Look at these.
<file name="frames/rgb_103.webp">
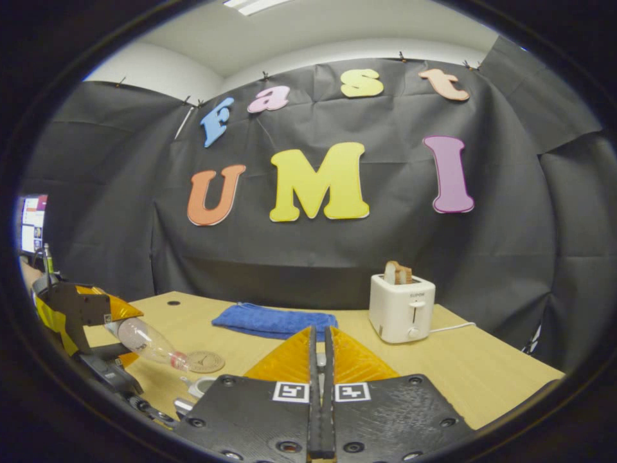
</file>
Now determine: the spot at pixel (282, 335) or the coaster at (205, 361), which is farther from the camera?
The spot at pixel (282, 335).
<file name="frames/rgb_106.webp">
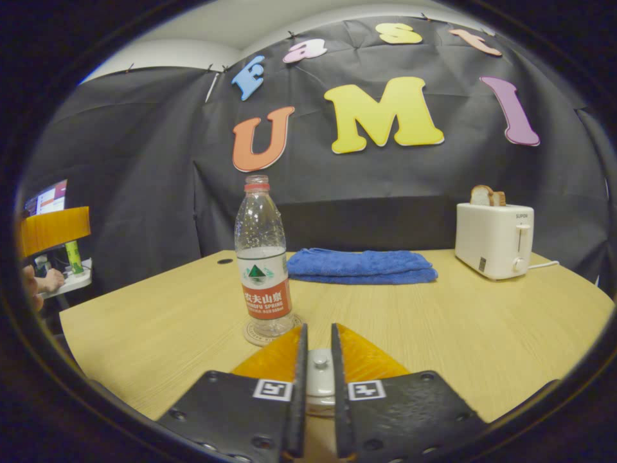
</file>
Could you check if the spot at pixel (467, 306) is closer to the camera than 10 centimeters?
No.
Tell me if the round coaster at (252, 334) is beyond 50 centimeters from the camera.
No.
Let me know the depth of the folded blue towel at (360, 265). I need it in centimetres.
~43.1 centimeters.
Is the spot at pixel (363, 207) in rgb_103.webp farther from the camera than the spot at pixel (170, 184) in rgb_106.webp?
No.
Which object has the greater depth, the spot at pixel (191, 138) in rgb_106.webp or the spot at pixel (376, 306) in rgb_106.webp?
The spot at pixel (191, 138) in rgb_106.webp.
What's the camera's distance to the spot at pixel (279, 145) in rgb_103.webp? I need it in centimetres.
~79.7 centimeters.
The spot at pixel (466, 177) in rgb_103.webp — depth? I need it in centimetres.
~50.3 centimeters.
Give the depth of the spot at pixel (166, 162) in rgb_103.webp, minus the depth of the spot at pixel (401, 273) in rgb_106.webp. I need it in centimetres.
59.4 centimeters.
